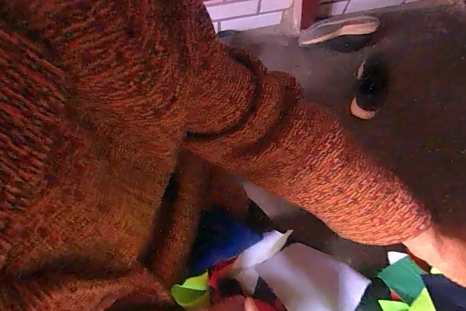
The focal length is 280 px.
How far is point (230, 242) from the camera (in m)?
0.375
